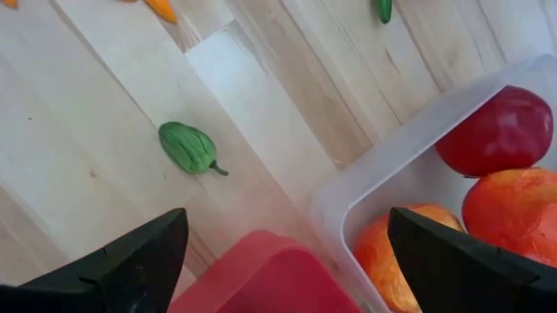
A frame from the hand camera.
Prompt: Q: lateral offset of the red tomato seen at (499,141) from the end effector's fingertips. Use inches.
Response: Around 5.6 inches to the right.

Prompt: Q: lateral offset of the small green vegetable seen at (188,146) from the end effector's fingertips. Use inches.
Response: Around 2.2 inches to the left.

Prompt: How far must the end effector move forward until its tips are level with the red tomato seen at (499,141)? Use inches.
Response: Approx. 3.7 inches.

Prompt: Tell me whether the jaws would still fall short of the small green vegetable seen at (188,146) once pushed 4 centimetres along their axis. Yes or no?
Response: Yes.

